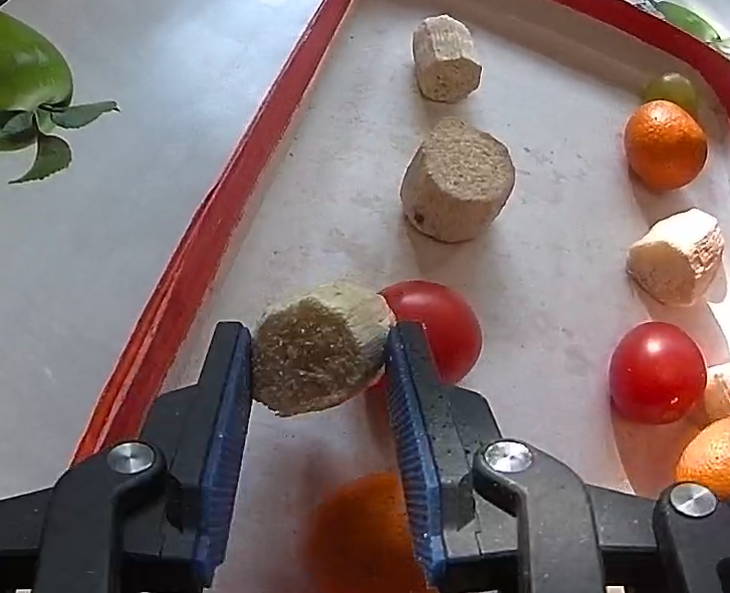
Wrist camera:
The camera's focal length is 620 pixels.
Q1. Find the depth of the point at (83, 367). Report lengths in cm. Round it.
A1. 16 cm

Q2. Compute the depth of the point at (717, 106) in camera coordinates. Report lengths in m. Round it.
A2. 0.27 m

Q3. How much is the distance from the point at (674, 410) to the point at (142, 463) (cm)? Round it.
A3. 15 cm

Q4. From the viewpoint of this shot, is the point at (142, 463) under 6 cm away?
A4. no

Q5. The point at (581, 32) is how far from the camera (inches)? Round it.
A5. 11 in

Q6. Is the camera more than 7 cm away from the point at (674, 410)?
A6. yes

